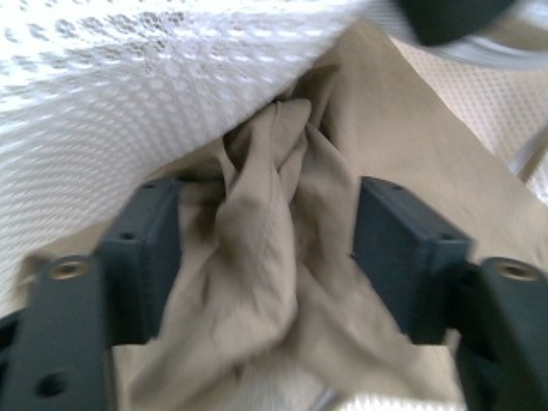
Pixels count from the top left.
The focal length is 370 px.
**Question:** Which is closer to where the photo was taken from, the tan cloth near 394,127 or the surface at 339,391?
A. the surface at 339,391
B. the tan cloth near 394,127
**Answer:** A

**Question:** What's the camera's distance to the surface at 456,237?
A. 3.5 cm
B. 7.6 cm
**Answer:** B

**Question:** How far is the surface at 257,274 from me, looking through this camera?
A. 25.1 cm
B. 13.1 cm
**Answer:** B

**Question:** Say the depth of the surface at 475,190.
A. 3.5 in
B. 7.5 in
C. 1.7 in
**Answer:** B

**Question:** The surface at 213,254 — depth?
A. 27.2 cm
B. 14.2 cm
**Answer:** B

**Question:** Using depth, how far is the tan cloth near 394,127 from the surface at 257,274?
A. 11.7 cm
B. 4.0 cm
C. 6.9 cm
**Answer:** A

